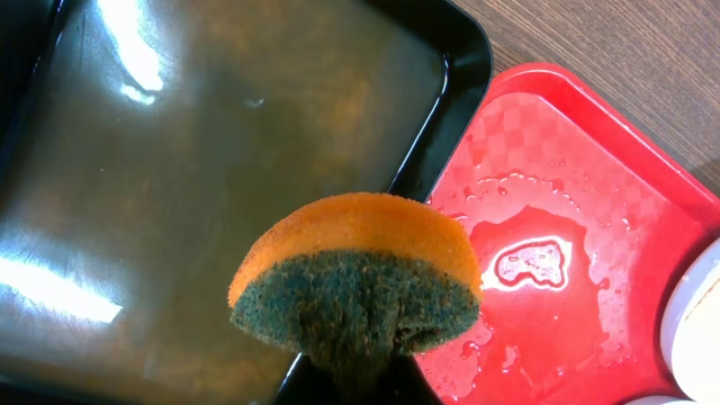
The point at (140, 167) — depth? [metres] 0.177 meters
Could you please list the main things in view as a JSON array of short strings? ["sponge", "dark tray", "red tray", "white round-edged objects", "wood-grain surface", "liquid"]
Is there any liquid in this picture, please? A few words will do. Yes, there is.
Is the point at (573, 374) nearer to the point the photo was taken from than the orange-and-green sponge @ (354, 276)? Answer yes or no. no
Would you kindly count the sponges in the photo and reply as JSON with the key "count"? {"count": 1}
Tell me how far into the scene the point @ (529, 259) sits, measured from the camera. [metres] 0.245 meters
